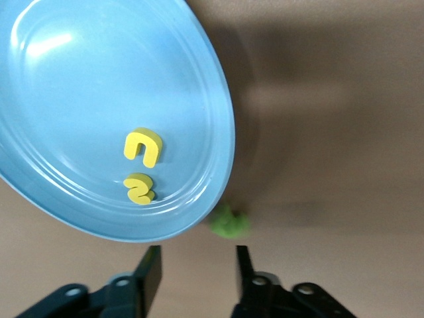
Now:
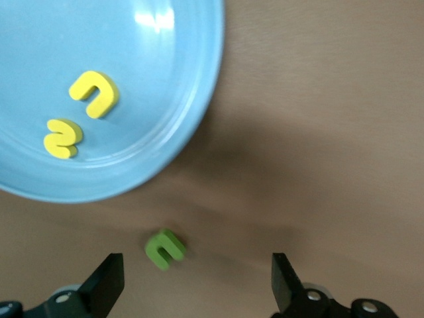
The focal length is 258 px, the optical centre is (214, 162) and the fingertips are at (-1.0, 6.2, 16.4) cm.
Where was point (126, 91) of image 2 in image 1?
[165, 133]
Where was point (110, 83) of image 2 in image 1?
[149, 136]
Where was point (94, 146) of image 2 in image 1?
[165, 185]
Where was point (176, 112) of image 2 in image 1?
[214, 133]
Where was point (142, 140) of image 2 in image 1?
[198, 167]
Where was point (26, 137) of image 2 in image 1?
[116, 196]
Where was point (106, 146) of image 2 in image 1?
[173, 181]
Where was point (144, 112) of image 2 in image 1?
[188, 144]
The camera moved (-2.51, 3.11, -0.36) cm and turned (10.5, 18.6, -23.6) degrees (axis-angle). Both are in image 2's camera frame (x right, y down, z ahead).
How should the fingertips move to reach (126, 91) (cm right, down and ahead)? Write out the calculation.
In image 1: (165, 133)
Lens distortion: small
With the camera's turn undone = (165, 133) rotated by (-10.5, -18.6, 23.6) degrees = (81, 141)
Disparity in y = 141 − 91 = 50 px
Pixels from centre = 141 − 162 = -21 px
Depth = (focal length × move down − pixels from centre × move ahead) / disparity = (258 × 3.11 − (-21) × (-0.36)) / 50 = (802.38 − 7.56) / 50 = 794.82 / 50 = 15.9 cm
Right of the camera = (x − centre x) × depth / focal length = (126 − 214) × 15.9 / 258 = -5.4 cm
Down from the camera = (y − centre y) × depth / focal length = (91 − 162) × 15.9 / 258 = -4.4 cm
Offset = (right, down, depth) − fingertips = (-5.4, -4.4, 15.9) − (-1.0, 6.2, 16.4) = (-4.4, -10.6, -0.5) cm
If I closed now, would that point be between the fingertips? no
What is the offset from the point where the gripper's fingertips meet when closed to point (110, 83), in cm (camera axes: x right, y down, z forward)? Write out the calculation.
In image 1: (149, 136)
Lens distortion: small
With the camera's turn undone = (149, 136) rotated by (-10.5, -18.6, 23.6) degrees = (61, 136)
Disparity in y = 136 − 83 = 53 px
Pixels from centre = 136 − 162 = -26 px
Depth = (focal length × move down − pixels from centre × move ahead) / disparity = (258 × 3.11 − (-26) × (-0.36)) / 53 = (802.38 − 9.36) / 53 = 793.02 / 53 = 15.0 cm
Right of the camera = (x − centre x) × depth / focal length = (110 − 214) × 15.0 / 258 = -6.0 cm
Down from the camera = (y − centre y) × depth / focal length = (83 − 162) × 15.0 / 258 = -4.6 cm
Offset = (right, down, depth) − fingertips = (-6.0, -4.6, 15.0) − (-1.0, 6.2, 16.4) = (-5.0, -10.8, -1.4) cm
If I closed now, would that point be between the fingertips? no
